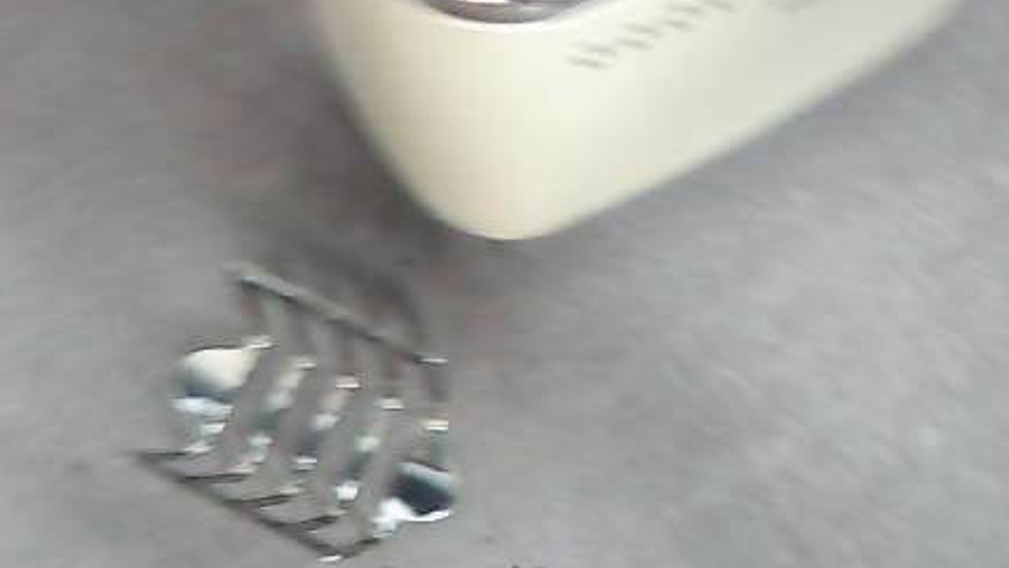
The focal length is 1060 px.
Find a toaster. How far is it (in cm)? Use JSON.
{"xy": [693, 38], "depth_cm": 30.3}
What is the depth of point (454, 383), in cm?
41.7
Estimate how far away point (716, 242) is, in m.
0.430
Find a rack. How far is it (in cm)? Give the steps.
Location: (310, 442)
Edges: (201, 349), (455, 486)
Span in the image = √((455 - 201)² + (486 - 349)²) = 289 px
Real span ≈ 11.3 cm
Depth = focal length · real span / span in the image = 1060 · 11.3 / 289 = 41.4 cm
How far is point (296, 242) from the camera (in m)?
0.429
